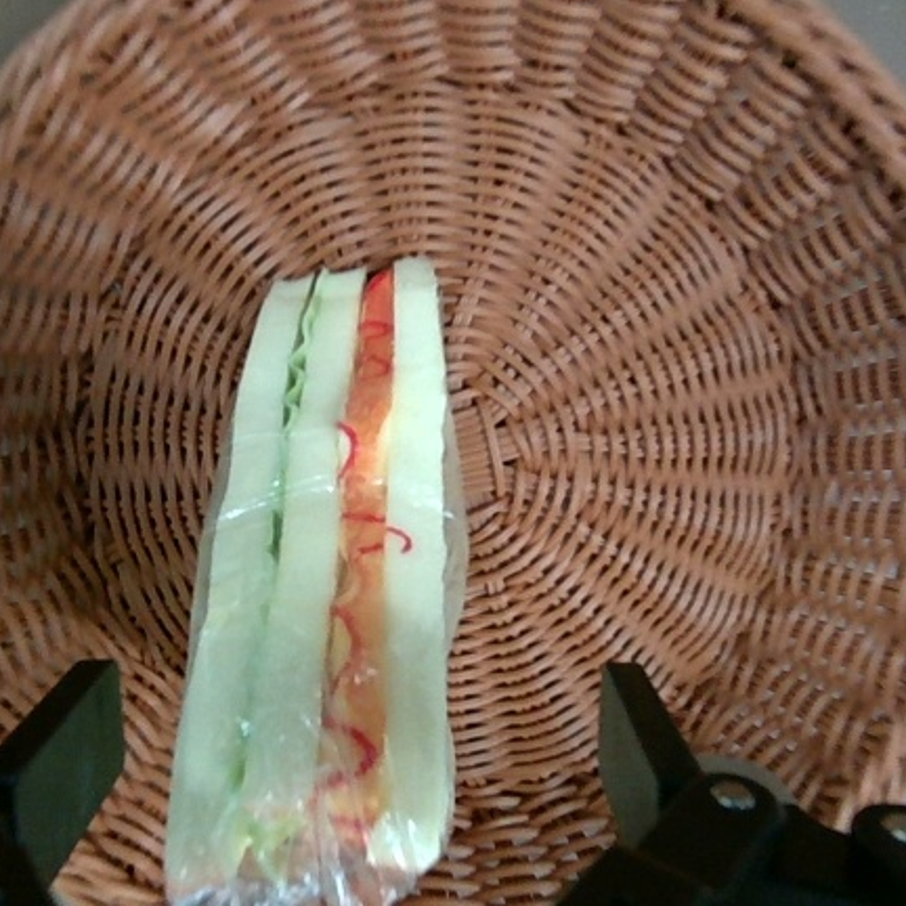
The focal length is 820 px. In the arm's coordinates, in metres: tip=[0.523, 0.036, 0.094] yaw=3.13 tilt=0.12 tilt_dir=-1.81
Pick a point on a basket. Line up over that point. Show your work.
Basket: at (737, 382)
Going straight down, the gripper lands at: (366, 673)
Offset right in the picture ≈ 0.107 m
Offset up in the picture ≈ 0.055 m
Picture right, in the arm's axes = (cos(yaw), sin(yaw)) = (cos(3.13), sin(3.13)) = (-1.000, 0.012)
Picture up, in the arm's axes = (-sin(yaw), cos(yaw)) = (-0.012, -1.000)
Move = offset right * picture right + offset up * picture up = 0.107 * (-1.000, 0.012) + 0.055 * (-0.012, -1.000) = (-0.108, -0.054) m
New position = tip + move = (0.523, 0.036) + (-0.108, -0.054) = (0.415, -0.018) m
Distance to move = sqrt((-0.108)^2 + (-0.054)^2) = 0.121 m
Lined up already (within 0.02 m)? 0.121 >= 0.02, so no
